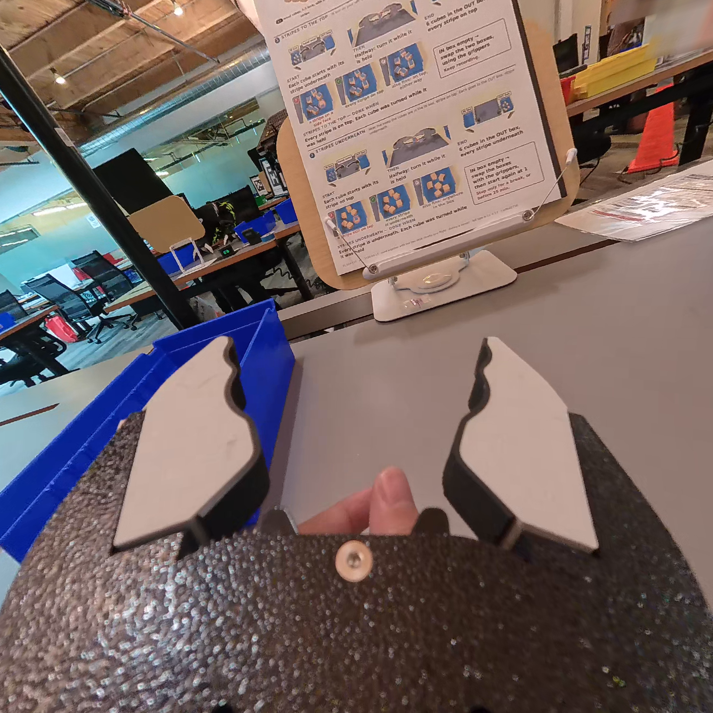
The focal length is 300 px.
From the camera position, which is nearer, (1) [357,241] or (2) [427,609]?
(2) [427,609]

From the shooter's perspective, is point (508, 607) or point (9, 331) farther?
point (9, 331)

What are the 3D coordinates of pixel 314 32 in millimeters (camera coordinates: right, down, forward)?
(-51, -396, 366)

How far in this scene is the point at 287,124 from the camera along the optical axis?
38.2 centimetres

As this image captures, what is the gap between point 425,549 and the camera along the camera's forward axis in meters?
0.051

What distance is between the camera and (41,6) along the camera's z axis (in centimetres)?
355.3

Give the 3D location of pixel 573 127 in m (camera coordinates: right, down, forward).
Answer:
(1.085, -1.146, 1.498)

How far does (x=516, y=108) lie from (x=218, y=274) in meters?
1.817

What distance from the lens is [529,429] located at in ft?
0.255

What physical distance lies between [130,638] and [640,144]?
147.73 inches

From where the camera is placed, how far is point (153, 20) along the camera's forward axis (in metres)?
4.375

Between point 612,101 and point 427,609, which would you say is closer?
point 427,609

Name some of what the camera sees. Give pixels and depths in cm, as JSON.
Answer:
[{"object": "wooden stand", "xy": [325, 259], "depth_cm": 40.0}, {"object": "grey table", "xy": [565, 327], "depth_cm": 33.2}, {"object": "blue bin", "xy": [261, 364], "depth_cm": 34.5}]

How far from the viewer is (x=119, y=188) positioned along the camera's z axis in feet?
4.917

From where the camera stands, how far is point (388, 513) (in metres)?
0.108

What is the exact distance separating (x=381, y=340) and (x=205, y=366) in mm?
354

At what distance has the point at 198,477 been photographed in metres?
0.066

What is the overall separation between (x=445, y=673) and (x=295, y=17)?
0.569 metres
